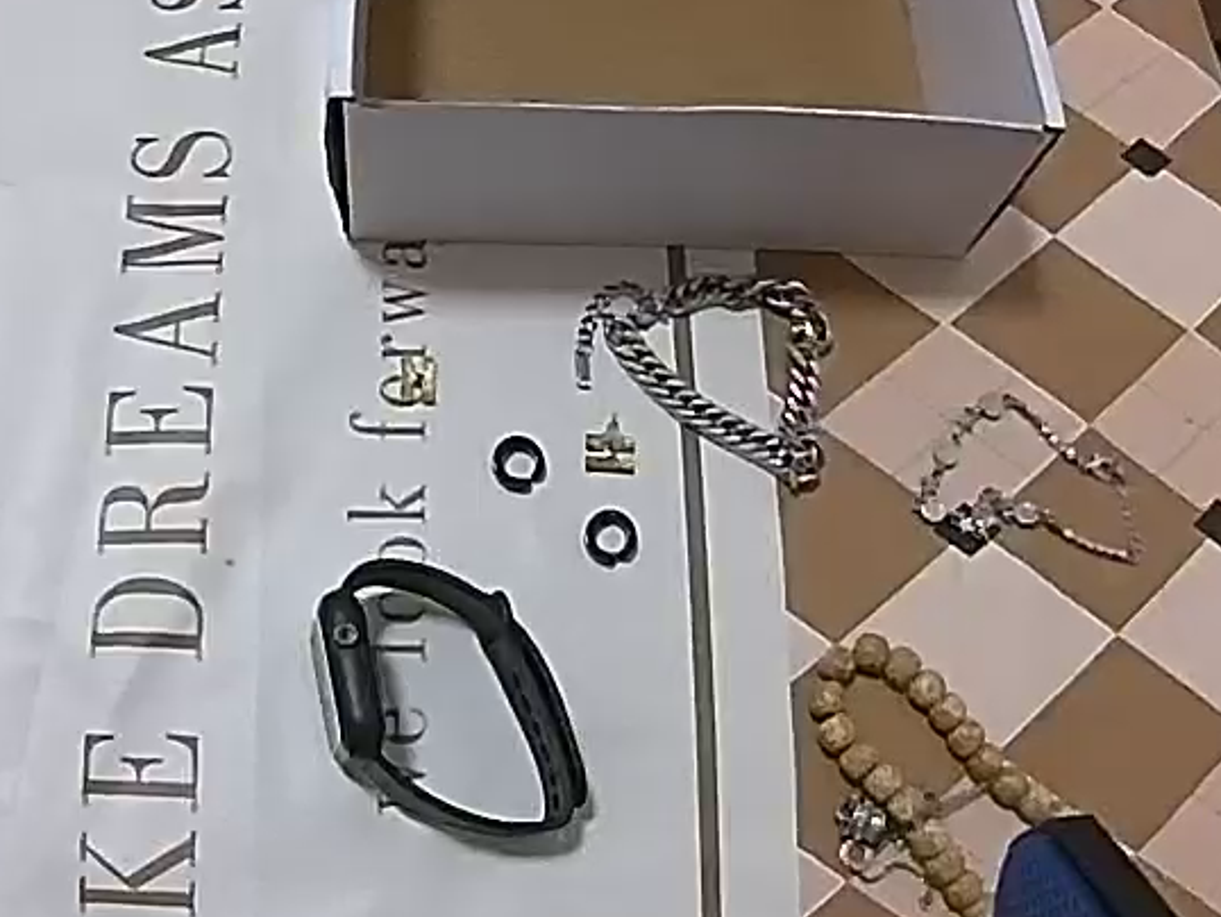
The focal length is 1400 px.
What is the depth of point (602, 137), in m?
0.324
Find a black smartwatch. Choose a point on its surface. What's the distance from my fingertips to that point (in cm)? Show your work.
Where the fingertips would meet: pixel (411, 783), depth: about 13.1 cm
Black smartwatch: pixel (348, 645), depth: about 32.3 cm
Ahead = object depth - fingertip depth = 32.3 - 13.1 = 19.2 cm
Right of the fingertips: about -1.5 cm
Down from the fingertips: about 1.8 cm
Distance = sqrt(ahead^2 + right^2 + down^2) = sqrt(19.2^2 + (-1.5)^2 + 1.8^2) = 19.3 cm
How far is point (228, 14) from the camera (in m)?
0.403
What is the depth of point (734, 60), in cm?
39.8
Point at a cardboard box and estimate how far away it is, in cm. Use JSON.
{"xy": [650, 1], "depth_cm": 40.5}
